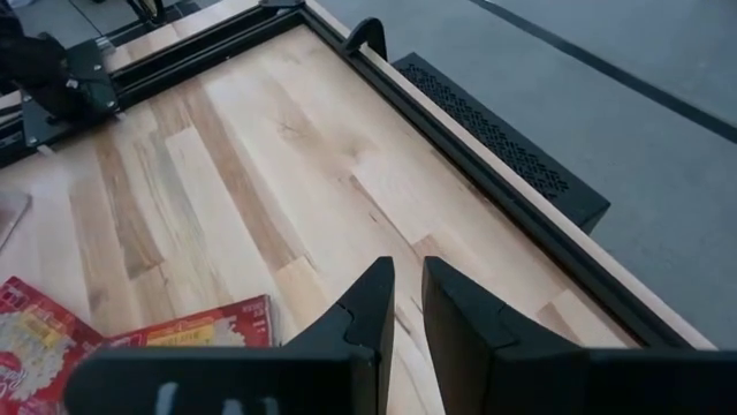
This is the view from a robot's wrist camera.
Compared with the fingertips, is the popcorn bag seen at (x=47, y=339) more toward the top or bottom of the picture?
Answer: The popcorn bag seen at (x=47, y=339) is closer to the bottom edge than the fingertips.
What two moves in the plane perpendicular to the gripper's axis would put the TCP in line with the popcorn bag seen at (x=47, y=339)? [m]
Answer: Move the gripper 0.321m left and 0.186m down.
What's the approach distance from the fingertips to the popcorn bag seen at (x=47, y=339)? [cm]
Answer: Around 19.3cm forward.
